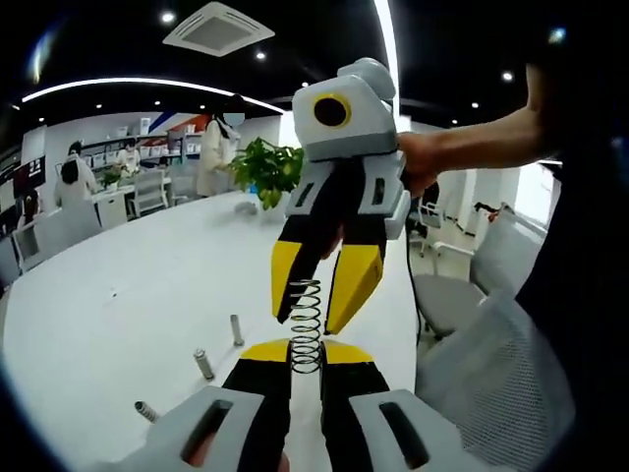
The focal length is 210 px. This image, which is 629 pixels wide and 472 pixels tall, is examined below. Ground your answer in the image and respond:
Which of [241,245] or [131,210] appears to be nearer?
[241,245]

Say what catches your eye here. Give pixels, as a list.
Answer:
- spring [305,316]

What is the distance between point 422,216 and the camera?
255.9cm

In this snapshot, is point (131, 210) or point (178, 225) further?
point (131, 210)

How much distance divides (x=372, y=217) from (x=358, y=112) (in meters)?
0.074

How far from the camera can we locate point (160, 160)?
3.686 meters

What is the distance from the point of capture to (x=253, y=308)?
0.361 m

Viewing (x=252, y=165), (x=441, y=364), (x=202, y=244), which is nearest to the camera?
(x=441, y=364)

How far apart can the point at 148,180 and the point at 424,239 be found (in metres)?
4.137

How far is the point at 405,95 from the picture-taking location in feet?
11.707

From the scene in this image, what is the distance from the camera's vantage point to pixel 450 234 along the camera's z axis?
3.508 m

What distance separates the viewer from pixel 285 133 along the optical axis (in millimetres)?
5367

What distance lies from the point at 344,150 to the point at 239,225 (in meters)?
0.693

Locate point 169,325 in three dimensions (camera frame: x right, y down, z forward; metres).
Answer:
(-0.242, 0.141, 0.281)

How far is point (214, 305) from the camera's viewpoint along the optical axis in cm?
35.3

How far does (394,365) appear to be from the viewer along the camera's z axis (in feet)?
0.838

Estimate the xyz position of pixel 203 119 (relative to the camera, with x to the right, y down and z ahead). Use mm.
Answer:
(-3031, -3613, 4639)

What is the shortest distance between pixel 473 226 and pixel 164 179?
5927 millimetres
